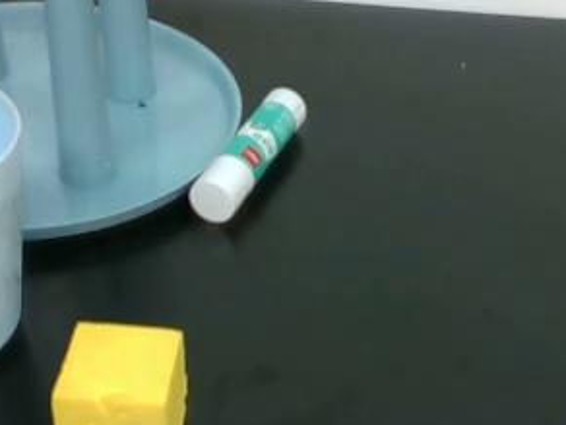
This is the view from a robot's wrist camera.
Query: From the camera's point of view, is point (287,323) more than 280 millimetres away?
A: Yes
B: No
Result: A
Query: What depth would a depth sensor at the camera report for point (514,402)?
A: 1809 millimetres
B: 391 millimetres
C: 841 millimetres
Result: B
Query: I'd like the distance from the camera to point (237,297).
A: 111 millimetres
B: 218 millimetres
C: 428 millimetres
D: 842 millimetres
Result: C
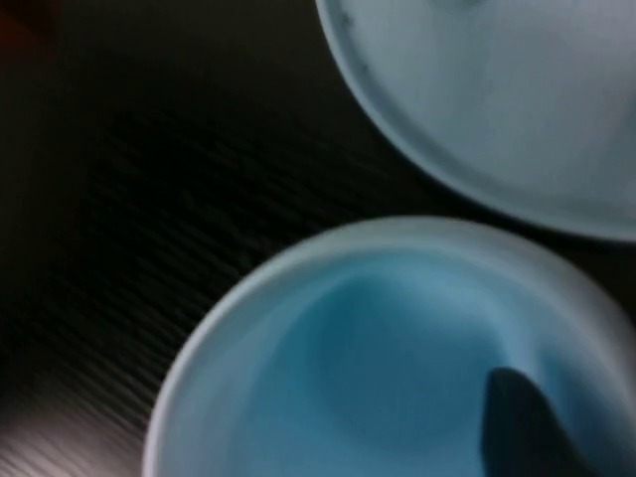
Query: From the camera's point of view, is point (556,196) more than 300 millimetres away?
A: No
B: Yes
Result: A
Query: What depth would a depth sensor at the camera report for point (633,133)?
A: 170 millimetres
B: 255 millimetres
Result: A
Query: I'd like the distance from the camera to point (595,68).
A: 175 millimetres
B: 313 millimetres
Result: A
